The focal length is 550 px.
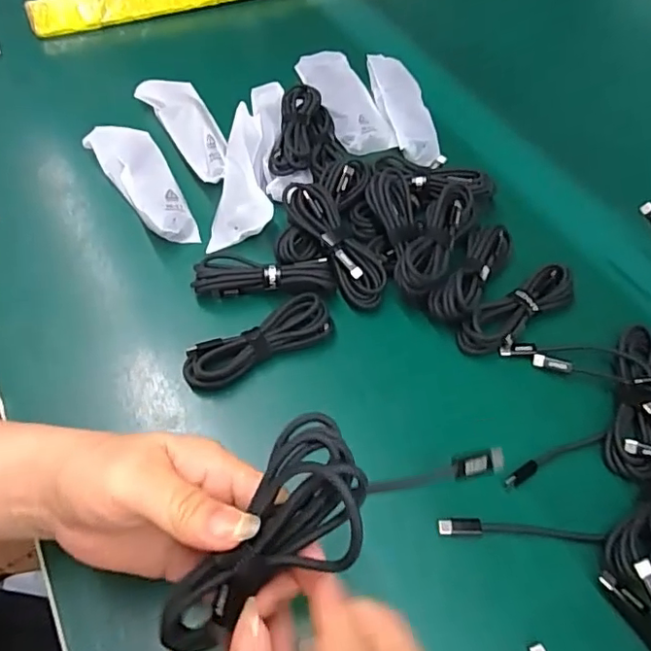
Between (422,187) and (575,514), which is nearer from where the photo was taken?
(575,514)

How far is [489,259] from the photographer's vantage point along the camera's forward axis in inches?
17.10

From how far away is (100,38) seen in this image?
24.73 inches

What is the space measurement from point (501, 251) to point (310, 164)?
0.594 feet

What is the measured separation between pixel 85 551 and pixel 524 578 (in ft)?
0.813

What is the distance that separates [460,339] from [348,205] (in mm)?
146

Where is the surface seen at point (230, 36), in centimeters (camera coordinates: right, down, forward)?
(-12.3, -37.6, 67.5)

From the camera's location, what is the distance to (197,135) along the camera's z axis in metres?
0.483

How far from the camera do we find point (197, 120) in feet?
1.595

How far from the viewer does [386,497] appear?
355 millimetres

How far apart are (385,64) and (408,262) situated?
11.15 inches

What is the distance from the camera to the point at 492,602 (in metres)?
0.338

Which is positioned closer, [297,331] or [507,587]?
[507,587]

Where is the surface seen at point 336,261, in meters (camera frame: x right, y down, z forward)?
(0.009, -0.051, 0.425)

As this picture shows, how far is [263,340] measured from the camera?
39.9 centimetres

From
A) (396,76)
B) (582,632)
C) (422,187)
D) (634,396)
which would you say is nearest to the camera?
(582,632)

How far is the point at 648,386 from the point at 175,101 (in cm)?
46.1

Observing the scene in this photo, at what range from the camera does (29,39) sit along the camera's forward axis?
60.1cm

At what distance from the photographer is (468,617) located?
333 millimetres

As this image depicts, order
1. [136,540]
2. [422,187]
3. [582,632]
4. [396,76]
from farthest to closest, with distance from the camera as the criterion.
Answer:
[396,76] → [422,187] → [582,632] → [136,540]

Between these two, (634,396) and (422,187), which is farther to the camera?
(422,187)

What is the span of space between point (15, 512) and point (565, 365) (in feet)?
1.156

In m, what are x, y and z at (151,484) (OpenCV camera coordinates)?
(-0.071, 0.063, 0.228)
